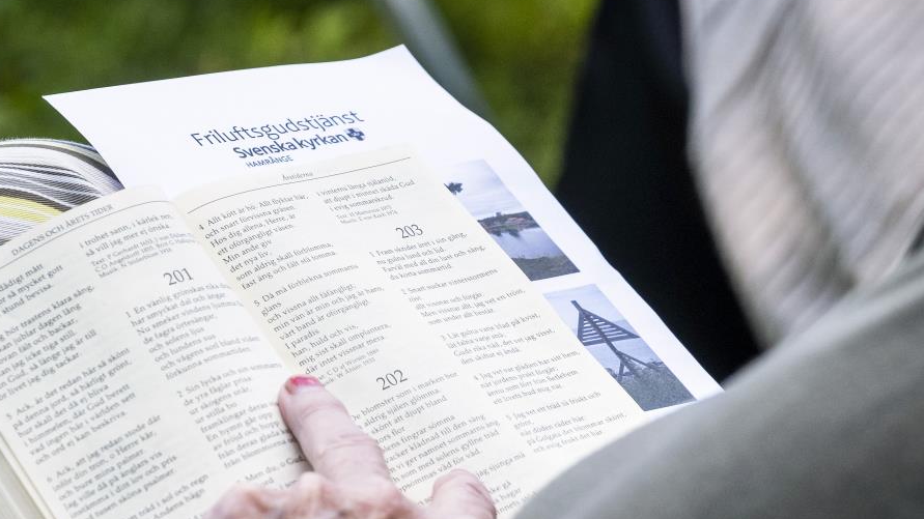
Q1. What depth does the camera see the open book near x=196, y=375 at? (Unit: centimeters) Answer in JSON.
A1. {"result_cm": 75.8}

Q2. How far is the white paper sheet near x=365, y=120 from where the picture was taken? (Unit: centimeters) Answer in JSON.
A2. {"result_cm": 88.9}

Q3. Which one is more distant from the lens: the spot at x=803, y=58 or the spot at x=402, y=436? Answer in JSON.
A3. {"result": "spot at x=803, y=58"}

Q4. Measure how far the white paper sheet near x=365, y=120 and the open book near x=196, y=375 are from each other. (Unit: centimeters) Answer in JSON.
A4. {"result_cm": 17.2}

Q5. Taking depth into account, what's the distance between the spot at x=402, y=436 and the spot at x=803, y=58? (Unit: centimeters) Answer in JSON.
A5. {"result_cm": 40.4}

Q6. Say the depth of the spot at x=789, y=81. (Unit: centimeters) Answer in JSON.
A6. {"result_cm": 109.1}

